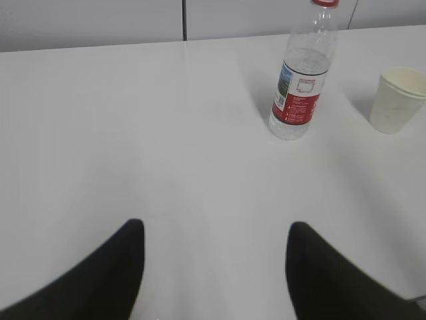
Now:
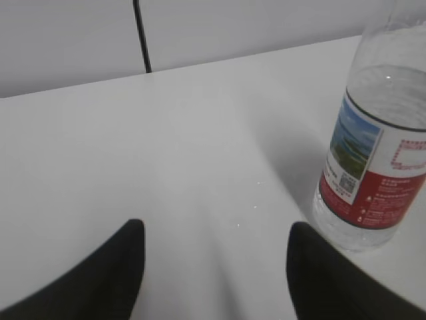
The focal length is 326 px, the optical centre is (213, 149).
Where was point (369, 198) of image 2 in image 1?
[289, 107]
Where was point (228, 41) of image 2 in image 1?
[239, 24]
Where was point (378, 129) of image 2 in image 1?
[291, 73]
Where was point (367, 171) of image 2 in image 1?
[288, 93]
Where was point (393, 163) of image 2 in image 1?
[297, 89]
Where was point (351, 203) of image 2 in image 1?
[282, 110]
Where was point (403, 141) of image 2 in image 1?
[300, 79]
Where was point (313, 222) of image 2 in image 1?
[270, 129]
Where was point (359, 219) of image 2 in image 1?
[286, 118]
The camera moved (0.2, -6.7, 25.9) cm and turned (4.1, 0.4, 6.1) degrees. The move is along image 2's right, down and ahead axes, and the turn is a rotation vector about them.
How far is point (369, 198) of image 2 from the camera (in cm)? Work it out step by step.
Same point in image 1: (289, 107)
Lens distortion: small
Corrected for the turn = (289, 107) rotated by (-4.1, -0.4, -6.1) degrees = (282, 123)
Shift in x = 282 - 369 = -87 px
Pixels from centre = 282 - 213 = 69 px
Depth = (focal length · move right - pixels from centre · move ahead) / shift = (326 · 0.2 - 69 · 25.9) / (-87) = (65.2 - 1787.1) / (-87) = -1721.9 / (-87) = 19.8 cm
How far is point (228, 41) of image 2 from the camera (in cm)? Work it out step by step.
Same point in image 1: (239, 24)
Lens distortion: small
Corrected for the turn = (239, 24) rotated by (-4.1, -0.4, -6.1) degrees = (224, 48)
Shift in y = 48 - 41 = 7 px, too small to triangulate
Depth ≈ 48.3 cm
